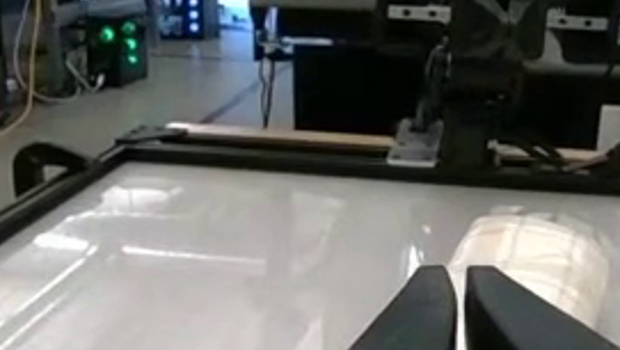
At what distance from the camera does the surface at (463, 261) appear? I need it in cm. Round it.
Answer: about 46cm
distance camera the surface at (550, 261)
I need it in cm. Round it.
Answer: about 42cm
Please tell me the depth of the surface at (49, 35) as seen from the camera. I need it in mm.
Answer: about 4612mm
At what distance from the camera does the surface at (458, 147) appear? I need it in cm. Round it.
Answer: about 75cm
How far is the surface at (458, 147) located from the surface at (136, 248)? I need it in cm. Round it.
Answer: about 33cm
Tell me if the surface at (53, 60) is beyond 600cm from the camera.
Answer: no
